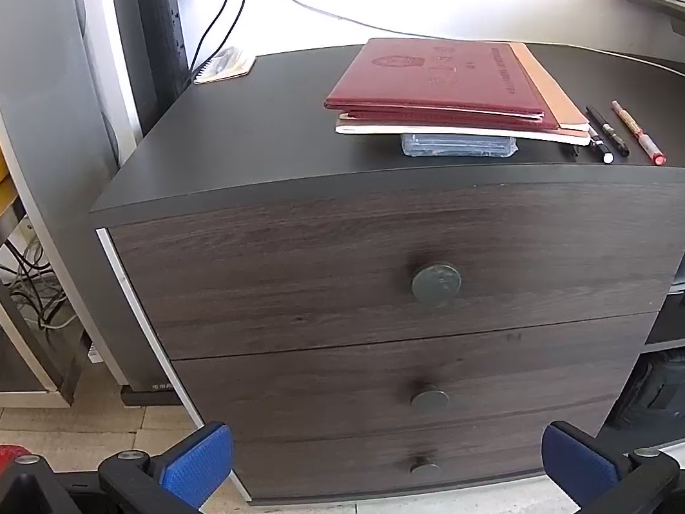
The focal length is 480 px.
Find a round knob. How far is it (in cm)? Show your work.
Position in the image: (435, 284)
Edge pixels: (411, 284), (460, 284)
Apparent size = 460 - 411 = 49 px
Real size ~ 4.5 cm
Distance = focal length * real size / apparent size = 480 * 4.5 / 49 = 44.1 cm
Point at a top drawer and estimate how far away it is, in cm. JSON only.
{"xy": [385, 266], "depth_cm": 42.8}
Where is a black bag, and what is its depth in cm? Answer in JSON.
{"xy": [668, 385], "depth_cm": 69.8}
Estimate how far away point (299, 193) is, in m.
0.359
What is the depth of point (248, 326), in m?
0.463
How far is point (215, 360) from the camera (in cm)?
49.5
